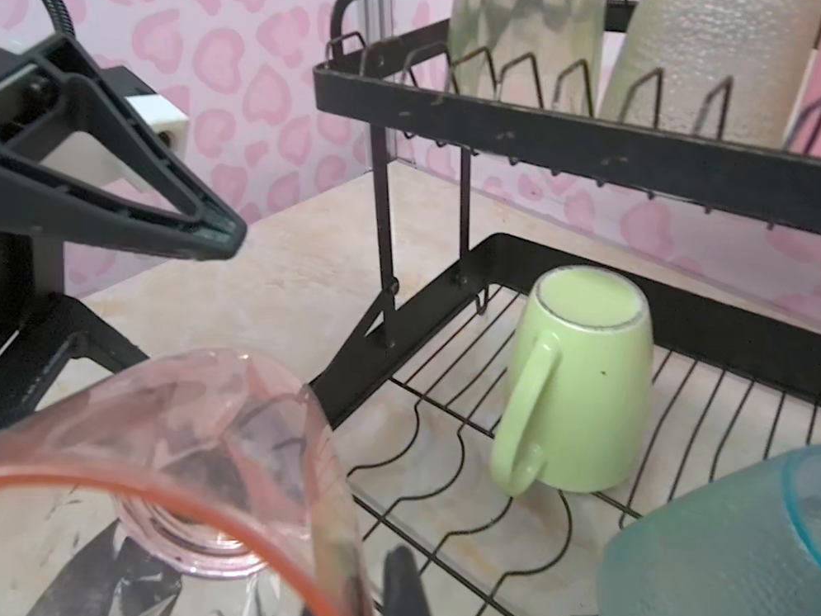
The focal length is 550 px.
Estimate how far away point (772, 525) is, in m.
0.190
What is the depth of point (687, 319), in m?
0.400
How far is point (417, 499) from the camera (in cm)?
34.1
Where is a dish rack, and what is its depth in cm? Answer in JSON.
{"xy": [763, 386], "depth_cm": 38.3}
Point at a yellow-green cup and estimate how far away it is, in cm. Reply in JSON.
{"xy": [571, 424], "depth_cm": 29.9}
